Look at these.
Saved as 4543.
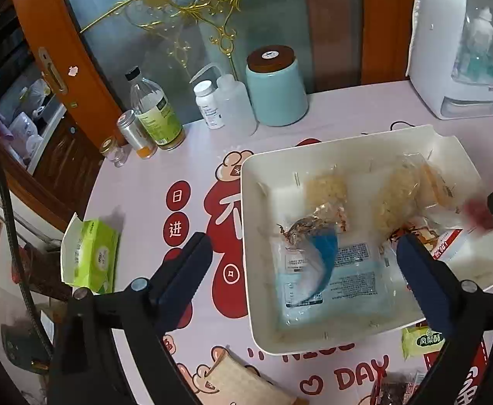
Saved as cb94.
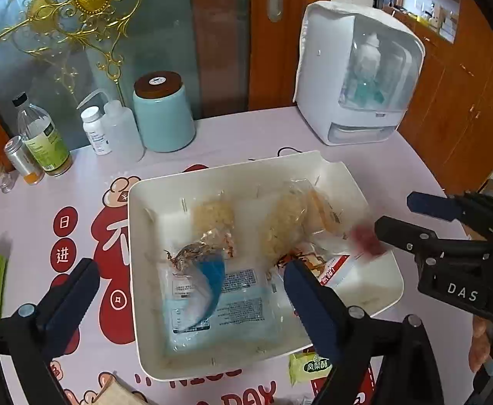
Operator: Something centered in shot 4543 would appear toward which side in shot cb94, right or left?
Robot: left
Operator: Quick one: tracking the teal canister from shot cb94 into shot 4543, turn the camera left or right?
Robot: right
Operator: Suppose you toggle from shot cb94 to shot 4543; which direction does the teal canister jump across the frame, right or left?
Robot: right
